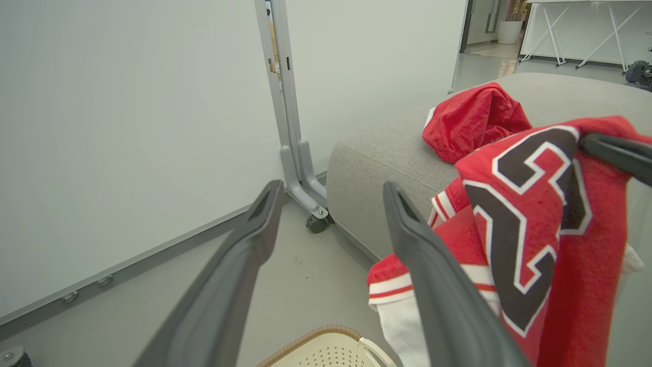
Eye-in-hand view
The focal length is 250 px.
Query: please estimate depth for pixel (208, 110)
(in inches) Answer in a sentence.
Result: It's 25.0 inches away.
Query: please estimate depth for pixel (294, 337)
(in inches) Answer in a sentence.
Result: It's 21.1 inches away.
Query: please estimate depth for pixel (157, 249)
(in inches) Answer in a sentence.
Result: It's 27.0 inches away.
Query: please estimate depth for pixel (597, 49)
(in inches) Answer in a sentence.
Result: It's 102.8 inches away.
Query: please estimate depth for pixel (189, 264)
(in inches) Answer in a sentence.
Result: It's 28.3 inches away.
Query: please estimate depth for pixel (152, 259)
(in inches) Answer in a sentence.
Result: It's 29.1 inches away.
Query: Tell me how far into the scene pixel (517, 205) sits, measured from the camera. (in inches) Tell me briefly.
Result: About 4.9 inches.
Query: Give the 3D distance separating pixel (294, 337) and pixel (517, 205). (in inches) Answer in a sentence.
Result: The distance is about 21.9 inches.
